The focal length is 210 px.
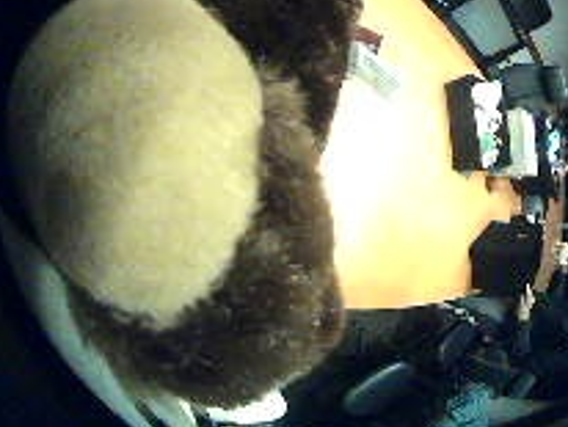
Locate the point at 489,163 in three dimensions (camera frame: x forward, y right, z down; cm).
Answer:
(64.3, 94.7, -14.4)

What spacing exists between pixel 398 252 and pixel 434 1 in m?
2.694

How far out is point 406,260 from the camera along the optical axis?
62.9 centimetres

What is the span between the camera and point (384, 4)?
42.9 cm

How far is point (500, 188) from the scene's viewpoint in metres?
0.646

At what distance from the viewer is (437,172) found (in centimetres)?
60.3

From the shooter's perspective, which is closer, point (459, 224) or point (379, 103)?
point (379, 103)

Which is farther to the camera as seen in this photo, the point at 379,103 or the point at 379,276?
the point at 379,276

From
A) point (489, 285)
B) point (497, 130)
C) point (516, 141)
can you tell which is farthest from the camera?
point (489, 285)

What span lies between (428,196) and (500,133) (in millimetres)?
560

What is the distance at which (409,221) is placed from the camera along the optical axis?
60.5cm

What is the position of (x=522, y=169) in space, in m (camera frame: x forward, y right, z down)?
(0.516, 1.041, -0.077)

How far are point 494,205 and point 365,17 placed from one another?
44.92 inches

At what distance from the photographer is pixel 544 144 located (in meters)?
0.489

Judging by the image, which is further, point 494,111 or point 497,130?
point 497,130

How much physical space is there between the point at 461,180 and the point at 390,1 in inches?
33.00

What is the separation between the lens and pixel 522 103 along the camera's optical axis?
0.709 meters

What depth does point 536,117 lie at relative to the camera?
49.5cm

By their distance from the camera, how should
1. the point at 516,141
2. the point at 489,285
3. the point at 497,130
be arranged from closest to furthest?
1. the point at 516,141
2. the point at 497,130
3. the point at 489,285

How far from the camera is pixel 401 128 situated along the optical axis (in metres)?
0.539

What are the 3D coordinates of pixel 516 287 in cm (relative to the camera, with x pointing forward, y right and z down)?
(58.3, 95.8, 49.4)

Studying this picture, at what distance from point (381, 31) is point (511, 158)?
0.854 metres

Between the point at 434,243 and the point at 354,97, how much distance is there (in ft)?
1.972
